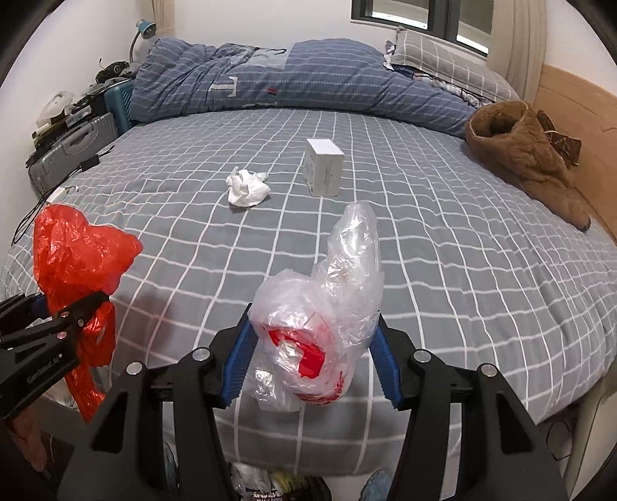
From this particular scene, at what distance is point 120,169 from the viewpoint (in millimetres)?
432

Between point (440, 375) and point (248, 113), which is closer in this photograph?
point (440, 375)

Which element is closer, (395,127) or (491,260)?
(491,260)

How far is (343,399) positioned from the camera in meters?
0.15

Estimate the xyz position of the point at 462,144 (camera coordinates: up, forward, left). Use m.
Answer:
(0.381, 0.665, -0.531)

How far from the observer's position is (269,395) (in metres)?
0.10

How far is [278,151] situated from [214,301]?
367 mm

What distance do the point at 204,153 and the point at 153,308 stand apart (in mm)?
402

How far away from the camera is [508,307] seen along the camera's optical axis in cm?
21.3

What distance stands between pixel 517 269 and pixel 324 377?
345 mm

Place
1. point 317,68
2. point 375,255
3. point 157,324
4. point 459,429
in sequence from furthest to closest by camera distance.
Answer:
point 317,68 > point 157,324 > point 459,429 > point 375,255

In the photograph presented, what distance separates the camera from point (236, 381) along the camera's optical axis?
0.07 metres

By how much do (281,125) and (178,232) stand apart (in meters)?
0.51

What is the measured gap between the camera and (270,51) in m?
0.69

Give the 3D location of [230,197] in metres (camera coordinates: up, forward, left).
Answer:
(0.075, 0.309, 0.116)

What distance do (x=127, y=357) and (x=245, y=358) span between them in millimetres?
178

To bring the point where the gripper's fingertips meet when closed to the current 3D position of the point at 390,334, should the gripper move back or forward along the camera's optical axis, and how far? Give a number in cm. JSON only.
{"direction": "back", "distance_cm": 4.0}

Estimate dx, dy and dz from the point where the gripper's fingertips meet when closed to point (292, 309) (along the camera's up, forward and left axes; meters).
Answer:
(0.016, -0.048, 0.009)

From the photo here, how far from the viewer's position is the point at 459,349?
6.99 inches

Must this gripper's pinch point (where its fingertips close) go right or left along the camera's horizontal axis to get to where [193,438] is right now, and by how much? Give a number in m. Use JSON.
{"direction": "left", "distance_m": 0.031}

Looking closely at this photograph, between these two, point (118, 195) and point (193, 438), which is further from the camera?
point (118, 195)

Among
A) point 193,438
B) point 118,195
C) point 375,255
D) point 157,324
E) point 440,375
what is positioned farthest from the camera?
point 118,195

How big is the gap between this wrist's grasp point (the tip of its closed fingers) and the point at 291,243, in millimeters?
153

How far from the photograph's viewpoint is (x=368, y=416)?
14.3cm

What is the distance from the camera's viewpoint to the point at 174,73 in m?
0.63

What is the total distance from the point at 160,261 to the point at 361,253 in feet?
0.81

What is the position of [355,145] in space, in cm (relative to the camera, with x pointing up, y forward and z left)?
(25.4, 52.6, -10.0)
